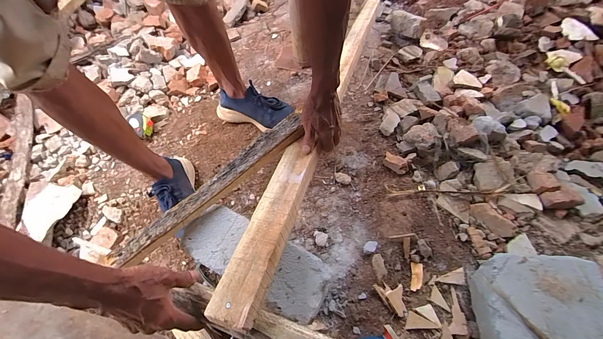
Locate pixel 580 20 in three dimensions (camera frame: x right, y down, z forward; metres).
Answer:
(0.973, -0.518, 1.002)

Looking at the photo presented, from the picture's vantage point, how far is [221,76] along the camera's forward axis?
0.796 m

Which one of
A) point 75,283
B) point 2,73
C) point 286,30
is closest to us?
point 75,283

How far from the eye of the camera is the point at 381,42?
1.120m

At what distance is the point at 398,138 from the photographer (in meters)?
0.855

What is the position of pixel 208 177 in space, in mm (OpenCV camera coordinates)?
(-259, 22, 799)

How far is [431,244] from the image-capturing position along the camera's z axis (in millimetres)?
651

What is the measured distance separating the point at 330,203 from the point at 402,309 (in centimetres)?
27.5

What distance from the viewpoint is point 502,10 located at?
1.099 meters

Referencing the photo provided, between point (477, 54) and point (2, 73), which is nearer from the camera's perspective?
point (2, 73)

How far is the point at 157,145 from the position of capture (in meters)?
0.932

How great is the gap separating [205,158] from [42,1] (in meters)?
0.485

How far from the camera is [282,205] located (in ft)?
1.520

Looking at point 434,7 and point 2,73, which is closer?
point 2,73

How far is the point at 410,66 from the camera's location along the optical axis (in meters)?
1.058

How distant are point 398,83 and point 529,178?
475mm

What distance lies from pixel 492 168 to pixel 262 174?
59.5cm

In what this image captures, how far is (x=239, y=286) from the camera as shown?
0.379 m

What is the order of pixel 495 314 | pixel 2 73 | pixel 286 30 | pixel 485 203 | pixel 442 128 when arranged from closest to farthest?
pixel 2 73 < pixel 495 314 < pixel 485 203 < pixel 442 128 < pixel 286 30

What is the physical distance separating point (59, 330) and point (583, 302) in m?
0.908

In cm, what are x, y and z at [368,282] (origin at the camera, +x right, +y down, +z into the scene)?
(13.9, 23.6, 59.9)

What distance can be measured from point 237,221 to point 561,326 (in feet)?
1.835

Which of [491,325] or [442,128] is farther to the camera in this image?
[442,128]
